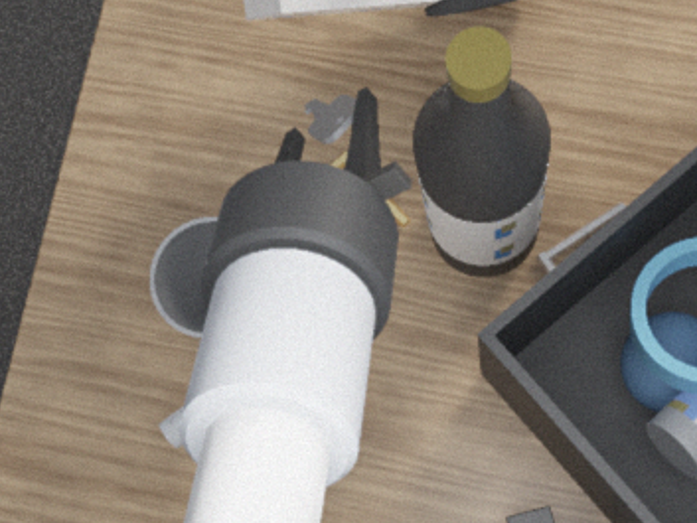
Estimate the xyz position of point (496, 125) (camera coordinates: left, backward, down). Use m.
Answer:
(-0.073, -0.600, -0.067)

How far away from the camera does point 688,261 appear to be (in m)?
0.728

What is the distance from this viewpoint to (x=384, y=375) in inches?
32.61

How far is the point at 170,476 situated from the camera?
2.725 ft

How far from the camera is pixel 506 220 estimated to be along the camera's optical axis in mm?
691

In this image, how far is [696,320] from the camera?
29.82 inches

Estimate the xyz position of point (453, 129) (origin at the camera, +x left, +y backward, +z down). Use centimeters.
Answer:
(-5.3, -61.6, -6.7)

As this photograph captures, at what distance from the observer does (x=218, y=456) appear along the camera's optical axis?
393mm

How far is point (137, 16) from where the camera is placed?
90.9 cm

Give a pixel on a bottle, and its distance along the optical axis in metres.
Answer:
(482,158), 0.623 metres

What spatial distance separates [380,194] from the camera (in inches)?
18.90
